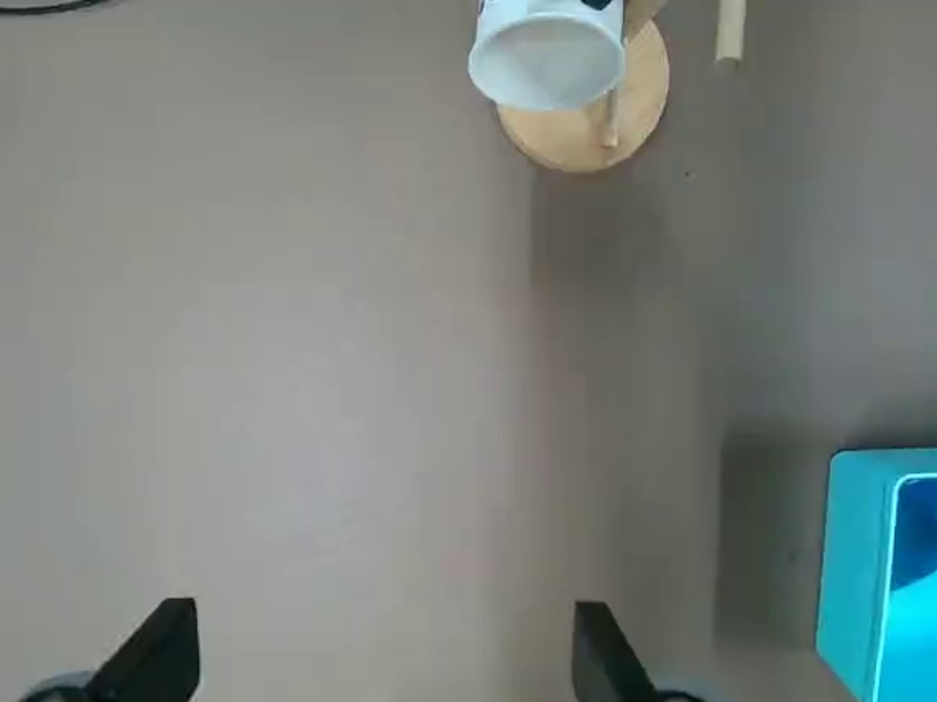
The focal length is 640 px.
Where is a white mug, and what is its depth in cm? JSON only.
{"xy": [543, 53], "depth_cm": 36.2}
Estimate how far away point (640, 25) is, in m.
0.413
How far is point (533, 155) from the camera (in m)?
0.567
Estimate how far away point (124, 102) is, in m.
0.564
